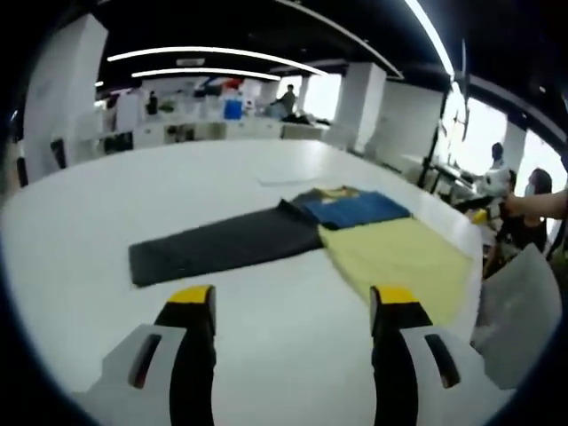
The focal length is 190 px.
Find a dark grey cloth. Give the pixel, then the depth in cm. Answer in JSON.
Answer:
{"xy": [222, 248], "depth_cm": 26.7}

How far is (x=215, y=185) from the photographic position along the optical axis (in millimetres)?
449

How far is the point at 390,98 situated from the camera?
3.74 metres

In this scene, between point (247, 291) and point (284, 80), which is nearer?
point (247, 291)

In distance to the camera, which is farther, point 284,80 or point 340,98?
point 284,80

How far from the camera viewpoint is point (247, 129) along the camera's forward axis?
2.21 metres

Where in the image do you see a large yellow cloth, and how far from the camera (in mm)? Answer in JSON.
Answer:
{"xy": [399, 258], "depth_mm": 304}

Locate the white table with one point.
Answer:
[106,204]

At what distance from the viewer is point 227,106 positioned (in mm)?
2110

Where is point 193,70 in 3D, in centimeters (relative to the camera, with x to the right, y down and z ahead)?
(-308.2, -439.2, 415.0)

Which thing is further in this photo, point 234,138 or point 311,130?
point 311,130

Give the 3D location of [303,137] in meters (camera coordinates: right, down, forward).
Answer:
(0.205, -1.177, 2.913)

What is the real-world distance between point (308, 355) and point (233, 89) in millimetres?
6667

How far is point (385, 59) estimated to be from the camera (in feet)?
8.95

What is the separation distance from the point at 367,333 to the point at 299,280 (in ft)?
0.38

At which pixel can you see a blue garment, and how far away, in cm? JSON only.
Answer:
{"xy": [355, 209], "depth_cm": 44.3}

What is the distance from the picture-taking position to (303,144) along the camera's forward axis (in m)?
1.10

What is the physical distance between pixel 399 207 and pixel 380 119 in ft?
15.66

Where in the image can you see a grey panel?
(515, 311)

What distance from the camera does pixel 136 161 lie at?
530 mm

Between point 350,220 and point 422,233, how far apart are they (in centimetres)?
21.6

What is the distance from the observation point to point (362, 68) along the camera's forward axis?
324.2 centimetres
